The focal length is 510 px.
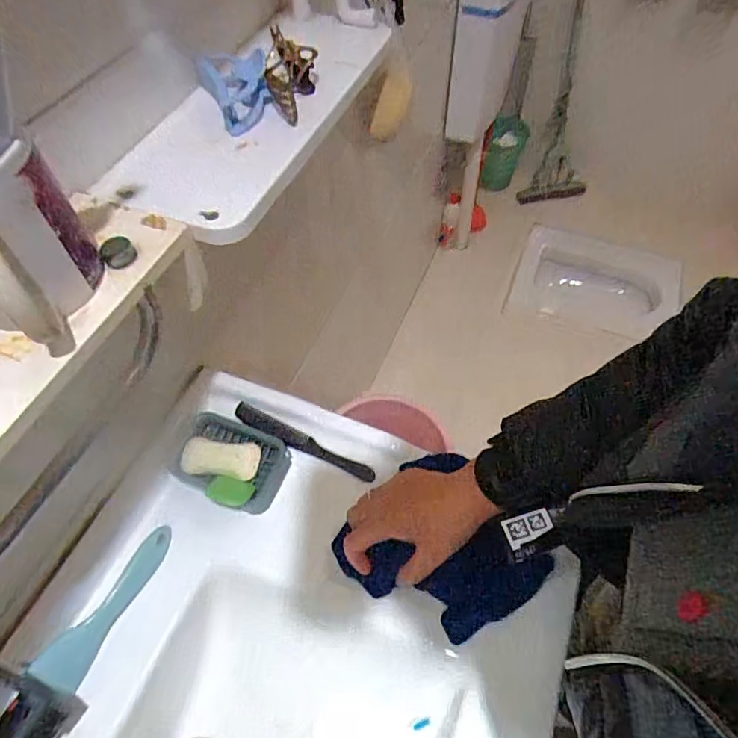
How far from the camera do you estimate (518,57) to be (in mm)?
1402

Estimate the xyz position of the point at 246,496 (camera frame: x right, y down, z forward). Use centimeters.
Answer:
(-12.8, 13.4, 53.3)

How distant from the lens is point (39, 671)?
436mm

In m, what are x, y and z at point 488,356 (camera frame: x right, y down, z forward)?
(0.521, -0.054, 2.213)

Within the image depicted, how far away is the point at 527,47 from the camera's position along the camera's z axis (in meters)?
1.413

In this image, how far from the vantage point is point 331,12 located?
19.80 inches

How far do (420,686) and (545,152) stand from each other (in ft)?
6.221

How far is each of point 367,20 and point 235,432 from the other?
17.63 inches

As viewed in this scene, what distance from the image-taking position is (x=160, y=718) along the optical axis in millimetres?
532

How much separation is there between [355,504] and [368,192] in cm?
104.8

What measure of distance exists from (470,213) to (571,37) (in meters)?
0.601

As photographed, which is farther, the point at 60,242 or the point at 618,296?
the point at 618,296

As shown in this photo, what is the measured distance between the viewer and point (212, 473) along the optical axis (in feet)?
1.765

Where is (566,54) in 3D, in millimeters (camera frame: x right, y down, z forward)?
(631, -1005, 1617)

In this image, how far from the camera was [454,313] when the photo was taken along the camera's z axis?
201.1cm

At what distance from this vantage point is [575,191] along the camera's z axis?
6.635 ft

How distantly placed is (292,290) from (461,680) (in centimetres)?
120.9

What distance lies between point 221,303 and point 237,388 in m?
0.688

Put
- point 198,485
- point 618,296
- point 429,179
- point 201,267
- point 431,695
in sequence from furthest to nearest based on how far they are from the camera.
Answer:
point 618,296 > point 429,179 > point 198,485 > point 431,695 > point 201,267

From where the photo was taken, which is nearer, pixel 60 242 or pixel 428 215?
pixel 60 242

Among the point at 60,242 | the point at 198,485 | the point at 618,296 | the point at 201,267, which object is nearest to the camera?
the point at 60,242

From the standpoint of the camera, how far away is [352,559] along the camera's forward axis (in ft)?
1.563

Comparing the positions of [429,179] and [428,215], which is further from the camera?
[428,215]
